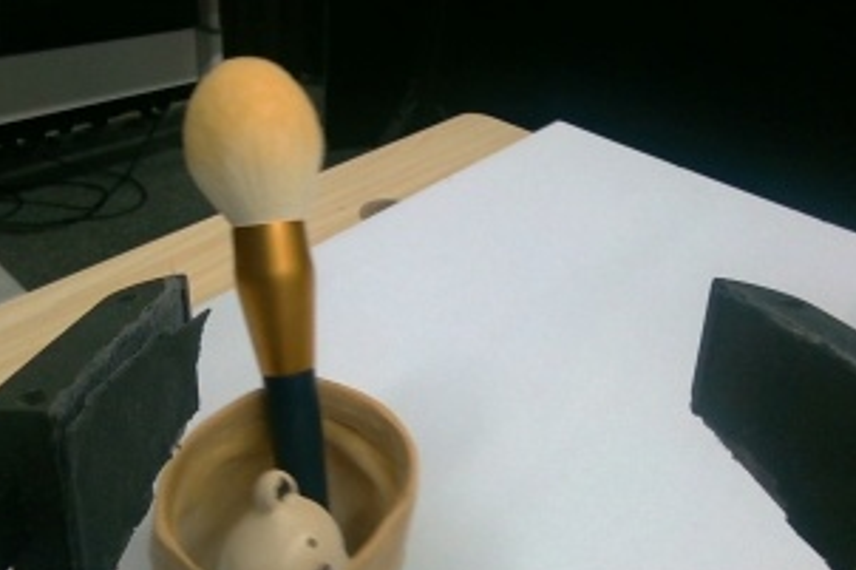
Sharing only one half of the picture, left or right, which half would mostly leave out the gold ferrule? right
Which vertical edge of the picture, right or left, is nearest to the gold ferrule? left
